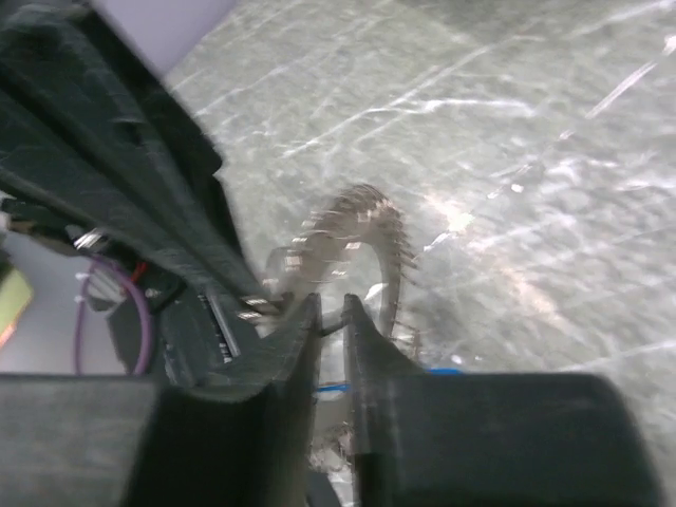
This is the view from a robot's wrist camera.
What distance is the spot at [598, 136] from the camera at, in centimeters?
31.5 cm
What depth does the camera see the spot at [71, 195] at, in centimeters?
13.7 cm
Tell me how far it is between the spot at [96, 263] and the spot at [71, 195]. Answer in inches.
17.9 in
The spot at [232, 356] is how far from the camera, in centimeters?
8.9 cm
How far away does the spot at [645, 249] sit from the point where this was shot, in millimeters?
276 mm
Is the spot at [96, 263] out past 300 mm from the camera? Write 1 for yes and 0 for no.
1
